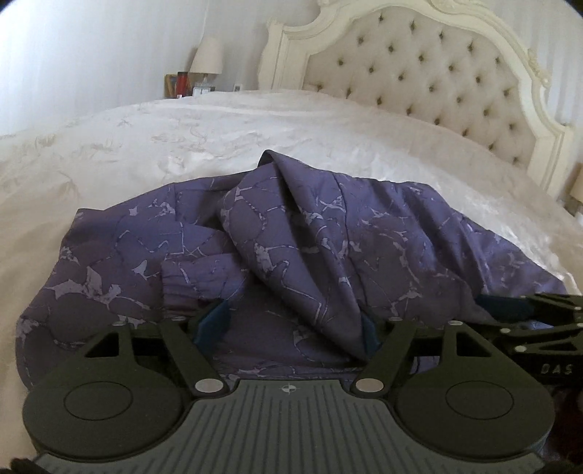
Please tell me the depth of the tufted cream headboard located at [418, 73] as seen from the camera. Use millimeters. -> 985 millimeters.
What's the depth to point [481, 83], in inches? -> 34.1 inches.
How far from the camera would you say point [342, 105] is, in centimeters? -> 100.6 centimeters.
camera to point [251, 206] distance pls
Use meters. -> 0.184 meters.
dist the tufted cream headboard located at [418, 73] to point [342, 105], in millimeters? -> 454 millimeters.
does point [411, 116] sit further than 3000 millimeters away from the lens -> No.
